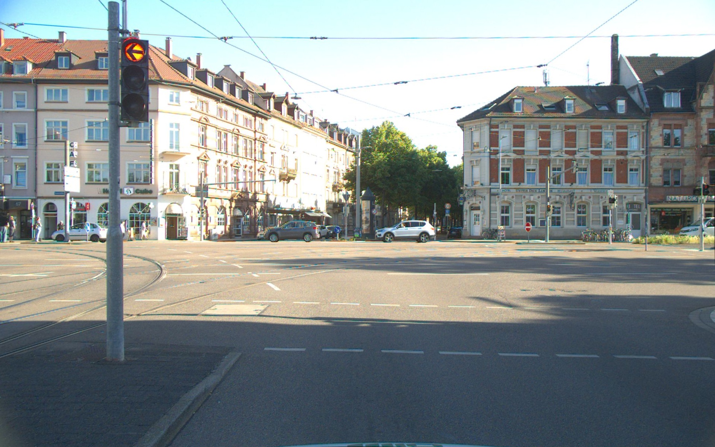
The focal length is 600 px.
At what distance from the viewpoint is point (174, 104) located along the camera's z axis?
57.9 metres

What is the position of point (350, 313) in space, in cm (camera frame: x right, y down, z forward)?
(-21, 142, 958)

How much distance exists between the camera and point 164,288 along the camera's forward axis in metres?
12.7

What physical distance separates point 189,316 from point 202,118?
54.9 metres

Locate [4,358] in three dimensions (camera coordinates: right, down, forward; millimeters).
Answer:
(-3731, 1372, 6246)

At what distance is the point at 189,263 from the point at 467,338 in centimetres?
1444

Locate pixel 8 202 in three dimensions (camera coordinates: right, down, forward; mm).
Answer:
(-33408, -1542, 56553)

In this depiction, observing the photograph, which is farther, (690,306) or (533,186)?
(533,186)

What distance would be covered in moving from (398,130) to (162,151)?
26838 mm

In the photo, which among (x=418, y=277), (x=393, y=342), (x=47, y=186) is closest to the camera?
(x=393, y=342)

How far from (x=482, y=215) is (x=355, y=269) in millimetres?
41765

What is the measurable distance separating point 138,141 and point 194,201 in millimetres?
7573

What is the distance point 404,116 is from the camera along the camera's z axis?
2388cm

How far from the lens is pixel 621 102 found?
58364 mm

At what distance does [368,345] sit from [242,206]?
64061mm

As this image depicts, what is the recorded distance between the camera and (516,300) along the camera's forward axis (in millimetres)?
11654

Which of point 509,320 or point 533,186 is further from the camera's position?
point 533,186

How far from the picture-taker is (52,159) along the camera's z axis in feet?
187

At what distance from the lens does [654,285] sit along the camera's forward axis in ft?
47.6

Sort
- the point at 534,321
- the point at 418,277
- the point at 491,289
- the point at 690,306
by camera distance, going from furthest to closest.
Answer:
1. the point at 418,277
2. the point at 491,289
3. the point at 690,306
4. the point at 534,321

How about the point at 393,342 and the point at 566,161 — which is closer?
the point at 393,342

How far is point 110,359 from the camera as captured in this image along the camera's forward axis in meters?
6.14

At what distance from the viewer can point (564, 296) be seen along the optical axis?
12314 millimetres
